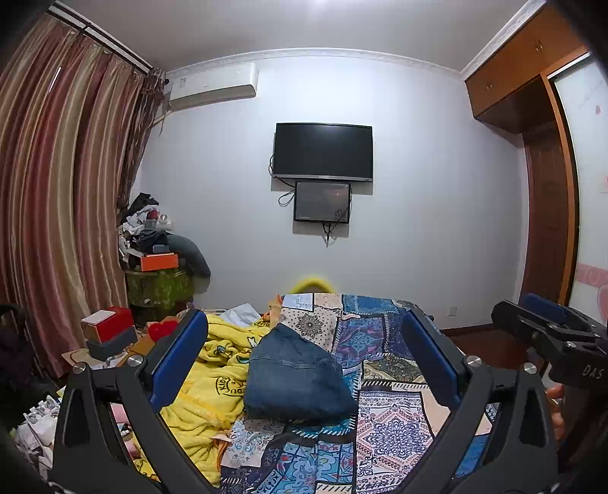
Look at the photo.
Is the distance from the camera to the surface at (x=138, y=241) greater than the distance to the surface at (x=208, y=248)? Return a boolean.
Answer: False
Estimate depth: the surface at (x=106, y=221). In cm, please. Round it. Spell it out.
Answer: One hundred twenty-five centimetres
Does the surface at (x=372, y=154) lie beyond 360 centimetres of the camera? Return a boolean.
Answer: False
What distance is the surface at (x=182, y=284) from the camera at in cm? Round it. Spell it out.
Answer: One hundred fifty-eight centimetres
